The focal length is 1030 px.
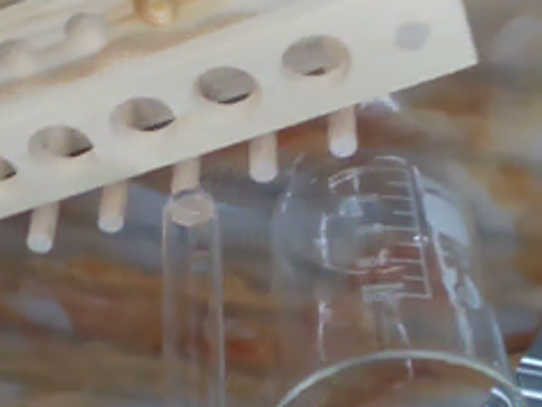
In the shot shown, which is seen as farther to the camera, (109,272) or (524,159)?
(109,272)

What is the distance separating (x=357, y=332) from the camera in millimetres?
359

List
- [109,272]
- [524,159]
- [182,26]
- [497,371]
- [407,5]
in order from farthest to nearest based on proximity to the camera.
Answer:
[109,272], [524,159], [182,26], [497,371], [407,5]

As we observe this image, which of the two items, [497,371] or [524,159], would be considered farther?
[524,159]

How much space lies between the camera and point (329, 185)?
429mm

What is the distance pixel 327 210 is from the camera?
1.364ft

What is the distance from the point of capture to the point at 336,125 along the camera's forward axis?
0.343 metres

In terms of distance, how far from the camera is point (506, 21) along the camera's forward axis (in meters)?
0.402

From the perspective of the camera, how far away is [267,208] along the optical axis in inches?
18.16

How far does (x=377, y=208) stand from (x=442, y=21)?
11.1 centimetres

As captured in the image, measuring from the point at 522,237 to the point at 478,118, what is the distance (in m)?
0.073

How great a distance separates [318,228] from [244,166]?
5.0 centimetres

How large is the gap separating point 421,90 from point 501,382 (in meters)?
0.127

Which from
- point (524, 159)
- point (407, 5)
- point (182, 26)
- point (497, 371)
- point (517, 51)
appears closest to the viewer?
point (407, 5)

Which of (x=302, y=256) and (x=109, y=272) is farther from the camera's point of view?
(x=109, y=272)

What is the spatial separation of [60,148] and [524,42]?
0.608ft

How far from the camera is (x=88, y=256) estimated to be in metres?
0.478

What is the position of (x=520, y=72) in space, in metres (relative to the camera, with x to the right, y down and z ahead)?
(0.097, -0.051, 0.417)

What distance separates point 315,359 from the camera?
0.362 meters

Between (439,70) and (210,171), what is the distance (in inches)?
6.02

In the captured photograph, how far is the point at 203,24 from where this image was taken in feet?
1.257

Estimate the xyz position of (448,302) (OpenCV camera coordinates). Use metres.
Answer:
(0.063, 0.035, 0.368)

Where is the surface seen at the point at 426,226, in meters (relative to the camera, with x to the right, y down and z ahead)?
(0.059, 0.009, 0.397)
